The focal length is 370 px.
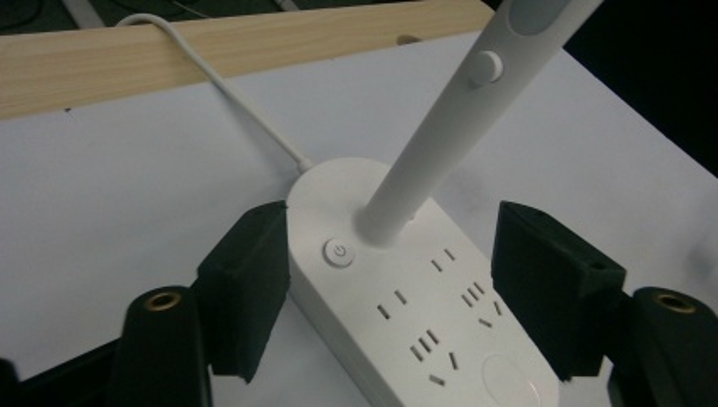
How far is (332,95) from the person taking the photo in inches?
11.61

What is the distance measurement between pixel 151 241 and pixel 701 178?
1.935 feet

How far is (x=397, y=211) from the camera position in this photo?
17.1cm

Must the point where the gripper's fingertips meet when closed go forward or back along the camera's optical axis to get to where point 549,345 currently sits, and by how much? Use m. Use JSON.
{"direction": "back", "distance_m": 0.033}

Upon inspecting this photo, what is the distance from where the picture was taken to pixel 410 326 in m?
0.18

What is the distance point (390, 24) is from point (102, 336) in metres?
0.40

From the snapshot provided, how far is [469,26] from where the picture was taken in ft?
1.63

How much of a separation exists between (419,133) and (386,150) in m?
0.14

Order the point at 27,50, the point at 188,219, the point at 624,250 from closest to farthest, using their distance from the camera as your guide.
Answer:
the point at 188,219 < the point at 27,50 < the point at 624,250

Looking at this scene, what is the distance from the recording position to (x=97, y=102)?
240 millimetres

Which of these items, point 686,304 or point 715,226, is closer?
point 686,304

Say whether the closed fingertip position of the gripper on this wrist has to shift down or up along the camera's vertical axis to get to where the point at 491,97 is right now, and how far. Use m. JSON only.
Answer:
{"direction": "up", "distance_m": 0.041}

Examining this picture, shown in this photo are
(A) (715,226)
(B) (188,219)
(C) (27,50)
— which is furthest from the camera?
(A) (715,226)

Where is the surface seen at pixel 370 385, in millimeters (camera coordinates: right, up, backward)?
(5, -85, -171)

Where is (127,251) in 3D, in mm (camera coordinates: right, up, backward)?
(-114, -24, -180)

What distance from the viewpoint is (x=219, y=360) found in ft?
0.23

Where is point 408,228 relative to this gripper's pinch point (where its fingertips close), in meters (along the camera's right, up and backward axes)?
(0.019, -0.006, -0.095)

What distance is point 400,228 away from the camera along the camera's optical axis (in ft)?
0.60

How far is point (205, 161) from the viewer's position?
0.729 feet

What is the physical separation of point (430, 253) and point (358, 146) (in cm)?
10.8

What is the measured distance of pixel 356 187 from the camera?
0.21 m

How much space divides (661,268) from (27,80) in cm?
50.8

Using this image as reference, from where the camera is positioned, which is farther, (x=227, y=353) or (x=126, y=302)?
(x=126, y=302)

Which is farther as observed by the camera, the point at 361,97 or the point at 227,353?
the point at 361,97

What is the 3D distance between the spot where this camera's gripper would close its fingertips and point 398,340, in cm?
8.1

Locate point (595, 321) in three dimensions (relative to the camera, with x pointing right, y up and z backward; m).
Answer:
(0.046, -0.023, -0.071)

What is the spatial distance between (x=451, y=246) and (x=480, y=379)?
7.0 centimetres
